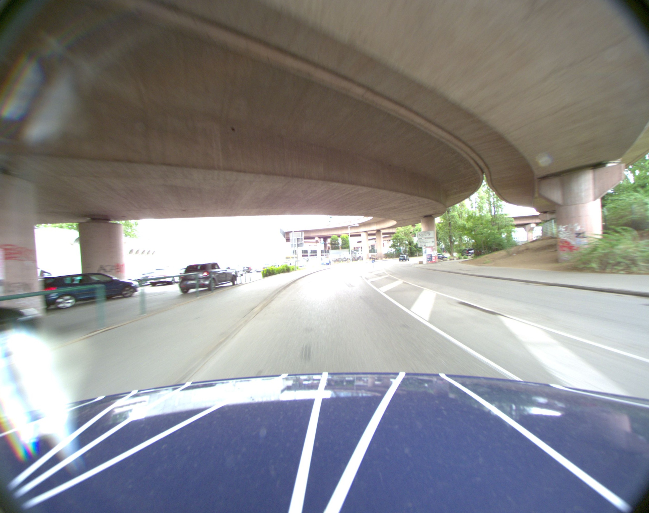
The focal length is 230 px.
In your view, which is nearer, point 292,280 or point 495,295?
point 495,295

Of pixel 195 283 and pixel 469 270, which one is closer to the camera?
pixel 195 283

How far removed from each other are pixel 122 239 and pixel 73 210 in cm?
276

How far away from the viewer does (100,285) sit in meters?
11.2

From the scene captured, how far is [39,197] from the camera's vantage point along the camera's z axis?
947 centimetres

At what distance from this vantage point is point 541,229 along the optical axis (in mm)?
33107

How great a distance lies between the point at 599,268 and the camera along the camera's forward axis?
12.1 metres

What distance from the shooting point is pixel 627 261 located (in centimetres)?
1145

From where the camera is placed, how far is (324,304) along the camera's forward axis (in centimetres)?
810

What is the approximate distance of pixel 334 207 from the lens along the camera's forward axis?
18623mm

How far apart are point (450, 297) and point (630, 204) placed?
751 inches

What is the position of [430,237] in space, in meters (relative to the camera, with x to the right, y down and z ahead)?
(15.14, -3.15, 33.06)

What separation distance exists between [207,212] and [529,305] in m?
16.8

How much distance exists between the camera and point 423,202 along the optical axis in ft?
72.5

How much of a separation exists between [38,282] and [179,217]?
835cm

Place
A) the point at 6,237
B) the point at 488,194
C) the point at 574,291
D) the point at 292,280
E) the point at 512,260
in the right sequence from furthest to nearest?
the point at 488,194 > the point at 512,260 > the point at 292,280 > the point at 574,291 > the point at 6,237

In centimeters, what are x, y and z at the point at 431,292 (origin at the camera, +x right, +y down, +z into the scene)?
(455, 144, 985)

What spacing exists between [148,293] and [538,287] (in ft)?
72.0

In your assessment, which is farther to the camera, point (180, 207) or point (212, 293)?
point (180, 207)

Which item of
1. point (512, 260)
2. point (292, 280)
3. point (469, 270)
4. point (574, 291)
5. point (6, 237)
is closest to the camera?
point (6, 237)

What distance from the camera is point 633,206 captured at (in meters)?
16.0

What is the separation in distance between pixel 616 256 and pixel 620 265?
2.08 feet

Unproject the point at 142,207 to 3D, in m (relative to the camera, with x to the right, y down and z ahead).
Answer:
(-10.04, -2.82, 12.46)
